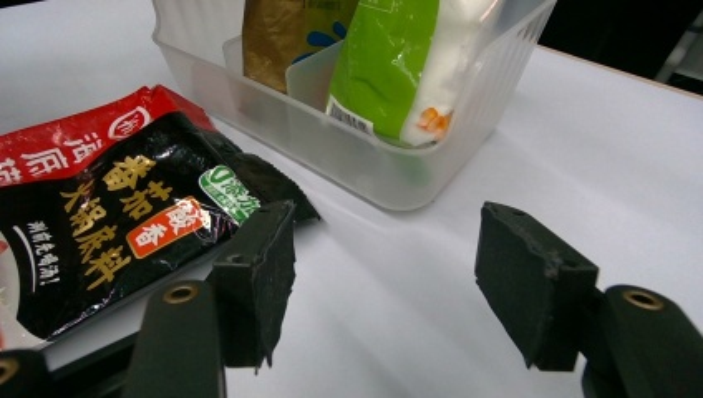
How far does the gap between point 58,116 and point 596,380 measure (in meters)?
0.346

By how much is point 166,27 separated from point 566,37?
58.86 inches

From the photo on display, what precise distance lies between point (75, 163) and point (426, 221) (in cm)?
19.2

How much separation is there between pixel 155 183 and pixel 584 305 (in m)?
0.176

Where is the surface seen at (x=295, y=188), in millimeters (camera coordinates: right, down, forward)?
(-30, -6, 198)

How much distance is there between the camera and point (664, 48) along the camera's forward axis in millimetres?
1197

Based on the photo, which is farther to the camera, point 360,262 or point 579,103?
point 579,103

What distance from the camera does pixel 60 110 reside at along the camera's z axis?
0.901 feet

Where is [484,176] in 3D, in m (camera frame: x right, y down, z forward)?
(0.081, -0.014, 0.219)

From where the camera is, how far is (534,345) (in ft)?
0.231

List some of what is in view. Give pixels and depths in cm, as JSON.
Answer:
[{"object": "green bag", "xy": [382, 67], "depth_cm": 14.3}]

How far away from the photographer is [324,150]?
0.193m

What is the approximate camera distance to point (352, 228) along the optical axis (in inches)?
7.53

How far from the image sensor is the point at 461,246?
18.2 cm

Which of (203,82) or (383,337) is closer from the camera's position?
(383,337)

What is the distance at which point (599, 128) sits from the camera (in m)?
0.257

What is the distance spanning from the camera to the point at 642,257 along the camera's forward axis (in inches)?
7.00

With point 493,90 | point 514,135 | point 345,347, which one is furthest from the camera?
point 514,135
